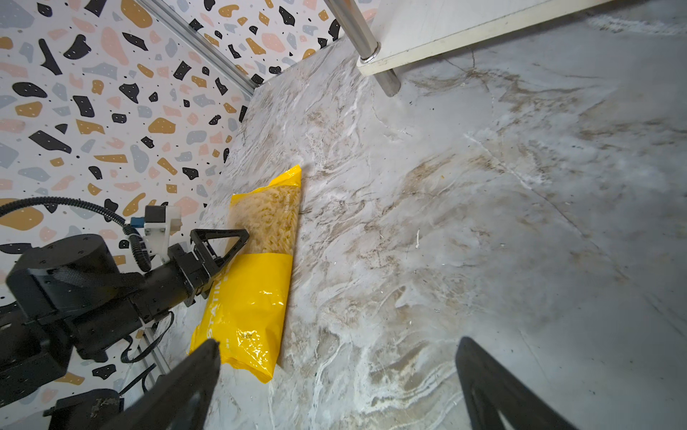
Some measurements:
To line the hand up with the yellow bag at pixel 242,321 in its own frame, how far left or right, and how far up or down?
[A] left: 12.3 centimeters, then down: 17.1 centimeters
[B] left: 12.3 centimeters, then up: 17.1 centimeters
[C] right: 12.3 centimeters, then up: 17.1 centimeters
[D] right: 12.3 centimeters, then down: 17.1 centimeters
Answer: [A]
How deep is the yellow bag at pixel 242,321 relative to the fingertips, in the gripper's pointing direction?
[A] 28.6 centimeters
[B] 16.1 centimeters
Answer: [B]
